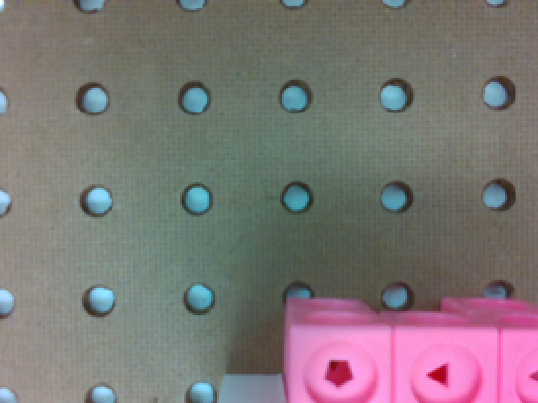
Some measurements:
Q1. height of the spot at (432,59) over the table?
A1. It's 0.0 centimetres up.

